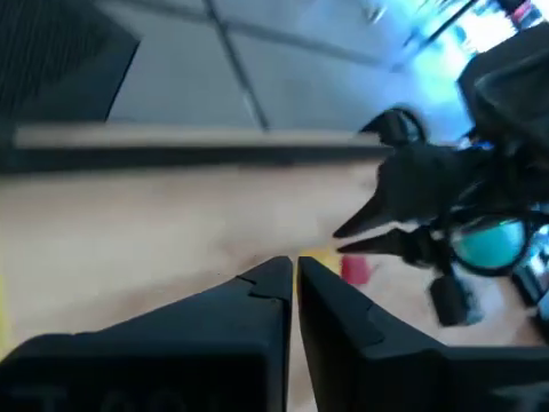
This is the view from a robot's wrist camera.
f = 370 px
(1) In the actual world, the surface at (170,211) is how far from the surface at (137,73) (meters)?
Solution: 1.41 m
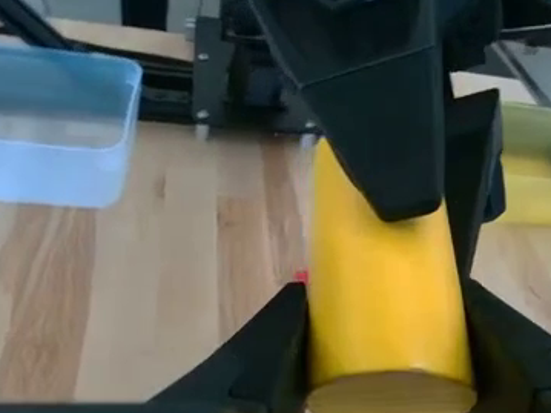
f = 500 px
(2) In the actual world, the surface at (379,404) is how far from the surface at (155,106) (meters)?
Solution: 0.46 m
